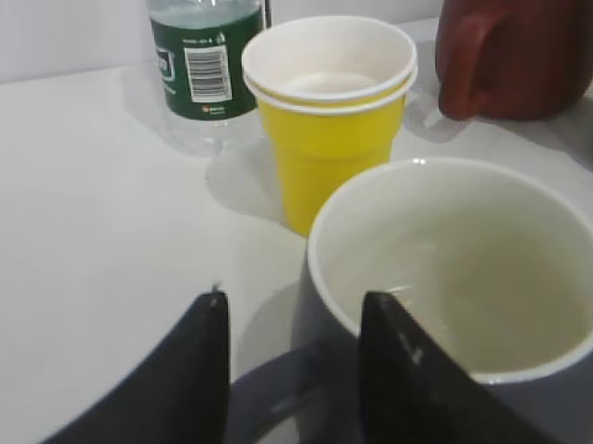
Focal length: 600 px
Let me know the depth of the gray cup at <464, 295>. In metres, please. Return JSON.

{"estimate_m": 0.215}

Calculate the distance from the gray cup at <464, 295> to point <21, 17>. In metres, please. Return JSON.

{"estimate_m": 0.328}

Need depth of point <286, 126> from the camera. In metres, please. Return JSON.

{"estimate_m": 0.235}

